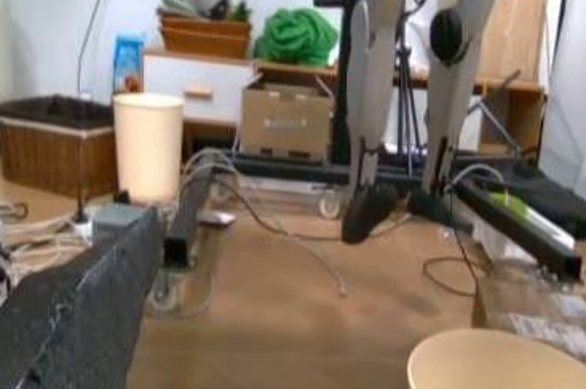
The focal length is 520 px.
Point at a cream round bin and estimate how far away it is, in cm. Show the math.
Location: (149, 120)
Edge pixels: (117, 149), (181, 149)
Size in pixels = 181 - 117 = 64 px
Physical size: about 21.8 cm
Distance from the camera = focal length * physical size / size in pixels = 520 * 21.8 / 64 = 177.1 cm
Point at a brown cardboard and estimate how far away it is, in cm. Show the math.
Location: (288, 117)
Edge pixels: (241, 117), (330, 125)
Size in pixels = sqrt((330 - 241)^2 + (125 - 117)^2) = 89 px
Physical size: about 36.6 cm
Distance from the camera = focal length * physical size / size in pixels = 520 * 36.6 / 89 = 213.8 cm
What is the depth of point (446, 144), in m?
1.297
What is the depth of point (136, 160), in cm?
181.0
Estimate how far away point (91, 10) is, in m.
2.477
